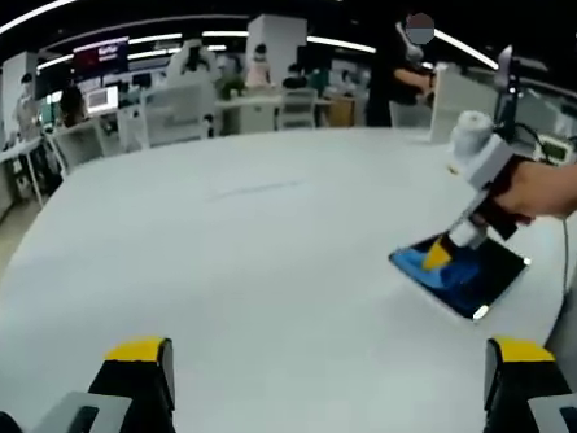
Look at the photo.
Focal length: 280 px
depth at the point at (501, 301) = 27.6 cm
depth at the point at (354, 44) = 492.7 cm
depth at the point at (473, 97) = 114.1 cm
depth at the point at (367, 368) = 22.3 cm
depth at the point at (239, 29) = 501.9 cm
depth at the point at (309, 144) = 100.3 cm
